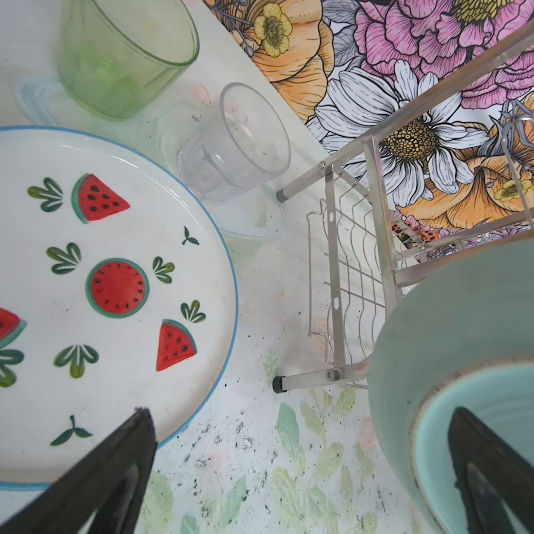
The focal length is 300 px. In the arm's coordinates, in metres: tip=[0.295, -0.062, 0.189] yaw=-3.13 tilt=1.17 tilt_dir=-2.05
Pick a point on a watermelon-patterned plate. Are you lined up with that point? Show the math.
Watermelon-patterned plate: pixel (63, 286)
Going straight down, the gripper lands at: (98, 429)
Error right in the image ≈ -0.047 m
Error up in the image ≈ 0.075 m
Image right, in the arm's axes = (cos(yaw), sin(yaw)) = (cos(-3.13), sin(-3.13)) = (-1.000, -0.012)
Image up, in the arm's axes = (-sin(yaw), cos(yaw)) = (0.012, -1.000)
Move = error right · image right + error up · image up = -0.047 · (-1.000, -0.012) + 0.075 · (0.012, -1.000) = (0.048, -0.074) m
Goal = tip + move = (0.295, -0.062) + (0.048, -0.074) = (0.343, -0.136) m
Distance to move = √(0.048² + (-0.074)²) = 0.088 m
Lined up (within 0.02 m)? 0.088 ≥ 0.02, so no
